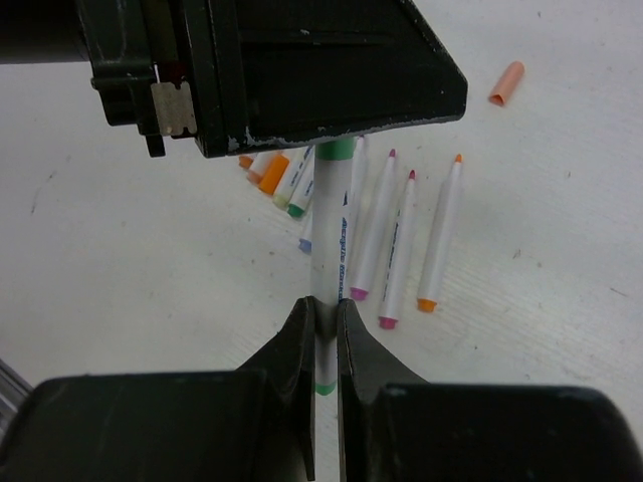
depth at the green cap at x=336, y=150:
12 centimetres
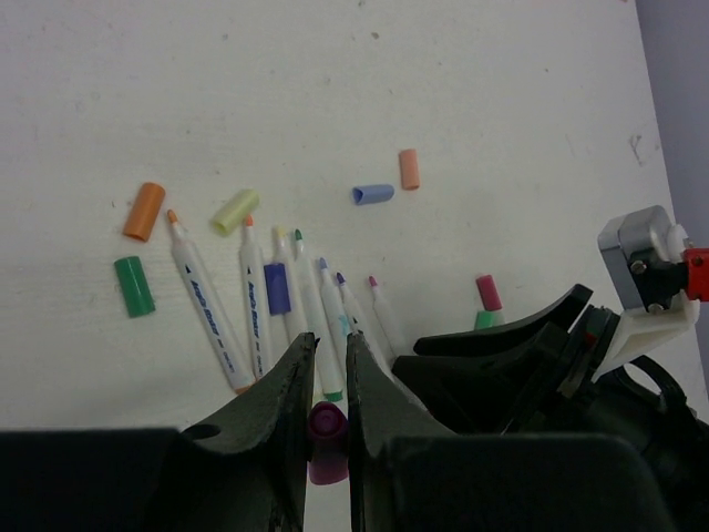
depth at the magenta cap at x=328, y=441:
11 centimetres
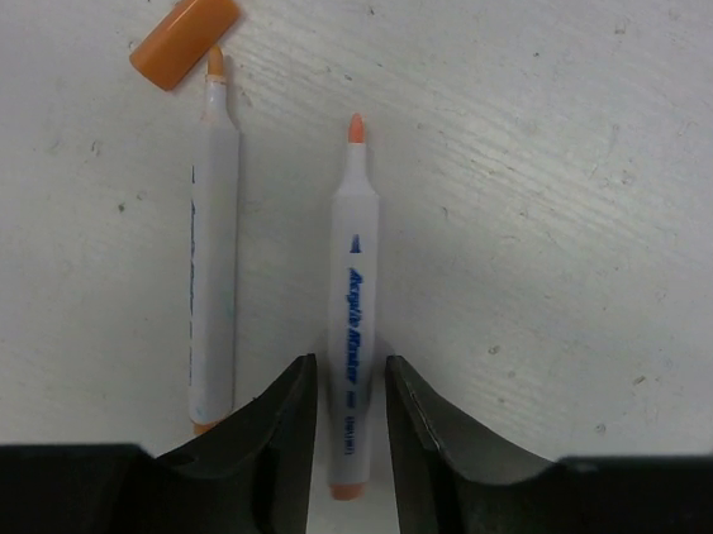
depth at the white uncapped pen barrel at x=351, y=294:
15 centimetres
